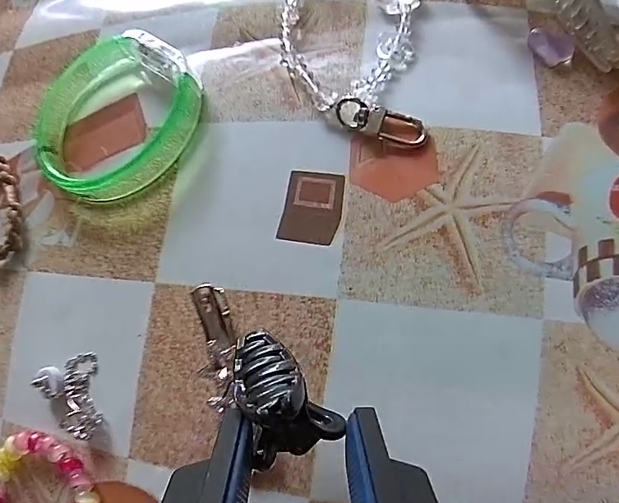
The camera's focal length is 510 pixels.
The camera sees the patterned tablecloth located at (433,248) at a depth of 15.9 cm.
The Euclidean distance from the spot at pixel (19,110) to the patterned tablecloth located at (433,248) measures 21.2 cm.
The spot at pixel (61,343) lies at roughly 17.9 cm from the camera.
